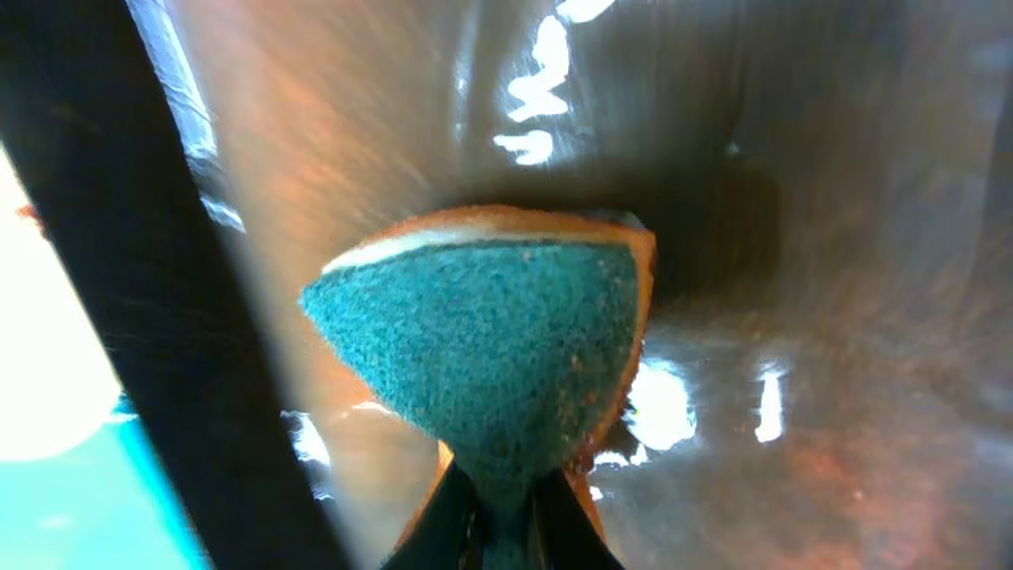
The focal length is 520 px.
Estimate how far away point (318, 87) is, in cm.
11.1
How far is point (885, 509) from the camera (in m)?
0.115
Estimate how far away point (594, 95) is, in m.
0.099
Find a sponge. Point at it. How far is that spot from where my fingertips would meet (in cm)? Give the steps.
Where the fingertips would meet: pixel (500, 471), depth ≈ 9.5 cm
Sponge: pixel (493, 349), depth ≈ 7.1 cm
Forward = object depth - fingertip depth = 7.1 - 9.5 = -2.4 cm
Right of the fingertips ≈ -0.1 cm
Down from the fingertips ≈ -2.6 cm
Distance = sqrt(forward^2 + right^2 + down^2) = sqrt((-2.4)^2 + (-0.1)^2 + (-2.6)^2) = 3.5 cm
